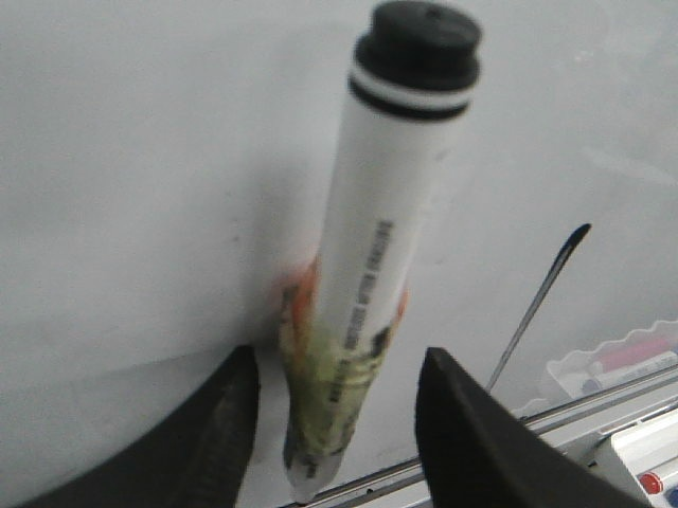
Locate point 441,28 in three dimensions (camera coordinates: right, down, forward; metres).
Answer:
(0.012, -0.025, 0.064)

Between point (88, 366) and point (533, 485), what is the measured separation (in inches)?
3.43

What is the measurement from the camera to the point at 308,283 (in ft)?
0.349

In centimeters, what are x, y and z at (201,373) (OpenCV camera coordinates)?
(-3.3, 3.4, 12.5)

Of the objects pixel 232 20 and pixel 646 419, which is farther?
pixel 646 419

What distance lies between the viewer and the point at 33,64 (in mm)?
67

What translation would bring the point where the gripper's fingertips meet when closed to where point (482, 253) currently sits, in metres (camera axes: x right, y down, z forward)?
(0.038, -0.028, 0.022)

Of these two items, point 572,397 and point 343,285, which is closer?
point 343,285

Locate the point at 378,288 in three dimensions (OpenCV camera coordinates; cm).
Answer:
(0.6, 0.9, 8.4)

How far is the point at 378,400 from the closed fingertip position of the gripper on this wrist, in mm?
66

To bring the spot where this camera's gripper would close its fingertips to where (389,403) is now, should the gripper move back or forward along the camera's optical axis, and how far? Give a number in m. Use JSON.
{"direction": "forward", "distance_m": 0.066}

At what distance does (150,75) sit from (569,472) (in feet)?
0.258

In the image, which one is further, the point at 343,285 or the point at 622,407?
the point at 622,407

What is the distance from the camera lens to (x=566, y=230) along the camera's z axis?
146mm

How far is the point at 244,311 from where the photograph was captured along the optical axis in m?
0.116

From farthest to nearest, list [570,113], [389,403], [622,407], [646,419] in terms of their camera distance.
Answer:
[646,419] > [622,407] > [389,403] > [570,113]

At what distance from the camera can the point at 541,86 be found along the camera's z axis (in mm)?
104

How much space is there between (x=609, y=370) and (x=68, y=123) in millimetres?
268

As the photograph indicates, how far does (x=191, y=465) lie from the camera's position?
6.8cm

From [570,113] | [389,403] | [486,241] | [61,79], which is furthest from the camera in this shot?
[389,403]

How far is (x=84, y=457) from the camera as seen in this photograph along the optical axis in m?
0.131

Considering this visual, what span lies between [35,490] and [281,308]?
8.1 cm

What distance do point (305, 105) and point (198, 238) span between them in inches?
1.25

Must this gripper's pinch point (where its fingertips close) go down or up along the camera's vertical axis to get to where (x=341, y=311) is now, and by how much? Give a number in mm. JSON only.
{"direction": "up", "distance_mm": 20}

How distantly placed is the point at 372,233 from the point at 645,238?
132mm

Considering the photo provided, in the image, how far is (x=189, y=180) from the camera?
0.087 meters

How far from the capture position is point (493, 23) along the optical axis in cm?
9.0
